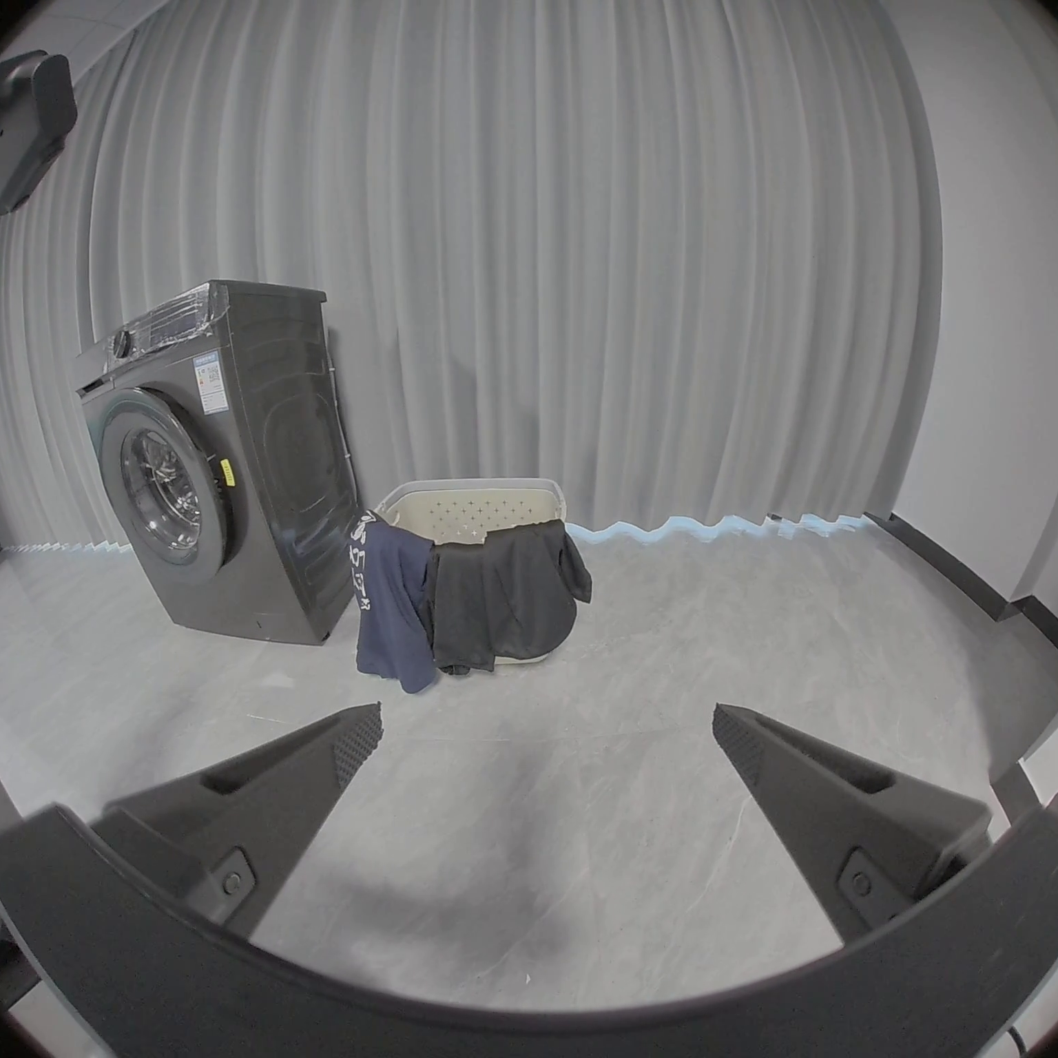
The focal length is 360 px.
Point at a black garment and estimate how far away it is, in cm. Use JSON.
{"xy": [503, 596], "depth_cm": 62.8}
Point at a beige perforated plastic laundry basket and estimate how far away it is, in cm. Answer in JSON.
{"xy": [461, 508], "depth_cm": 85.6}
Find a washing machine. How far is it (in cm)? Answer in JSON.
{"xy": [218, 391], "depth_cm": 49.2}
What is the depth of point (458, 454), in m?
1.196
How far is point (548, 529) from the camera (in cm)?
60.2
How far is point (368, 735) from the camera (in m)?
0.096
